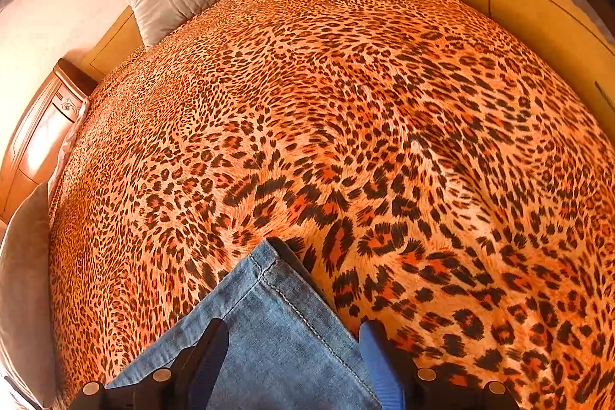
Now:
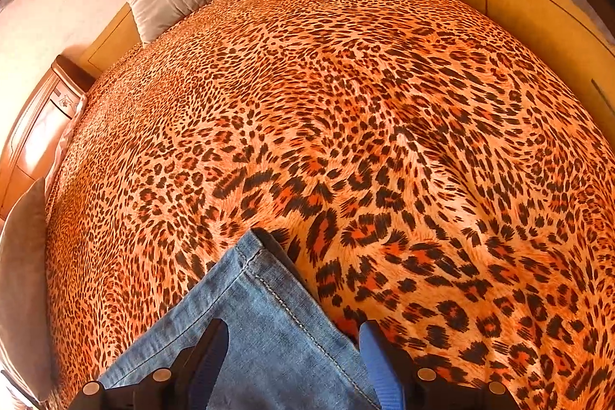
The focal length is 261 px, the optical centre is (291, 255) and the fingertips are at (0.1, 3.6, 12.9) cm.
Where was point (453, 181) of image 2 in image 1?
[467, 189]
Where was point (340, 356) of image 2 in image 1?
[358, 367]
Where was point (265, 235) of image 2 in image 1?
[280, 244]
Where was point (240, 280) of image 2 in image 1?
[255, 291]
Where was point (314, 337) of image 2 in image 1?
[332, 348]
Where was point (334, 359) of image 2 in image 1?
[353, 369]
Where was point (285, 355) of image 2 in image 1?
[302, 365]
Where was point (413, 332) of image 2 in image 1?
[429, 341]
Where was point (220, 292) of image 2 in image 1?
[233, 302]
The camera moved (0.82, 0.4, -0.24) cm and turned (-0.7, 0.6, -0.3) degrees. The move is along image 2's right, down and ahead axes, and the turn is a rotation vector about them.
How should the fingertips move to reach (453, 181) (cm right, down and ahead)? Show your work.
Same point in image 1: (467, 189)
Lens distortion: too large to triangulate
Estimated depth ≈ 13.3 cm
Right of the camera ≈ 10.0 cm
Down from the camera ≈ -4.6 cm
Offset = (right, down, depth) - fingertips = (10.0, -4.6, 13.3) - (0.1, 3.6, 12.9) = (9.9, -8.2, 0.4) cm
Between the fingers? no
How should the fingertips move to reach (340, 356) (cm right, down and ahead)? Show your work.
Same point in image 1: (358, 367)
Lens distortion: too large to triangulate
Estimated depth ≈ 13.1 cm
Right of the camera ≈ 2.7 cm
Down from the camera ≈ 5.5 cm
Offset = (right, down, depth) - fingertips = (2.7, 5.5, 13.1) - (0.1, 3.6, 12.9) = (2.6, 1.9, 0.2) cm
Between the fingers? maybe
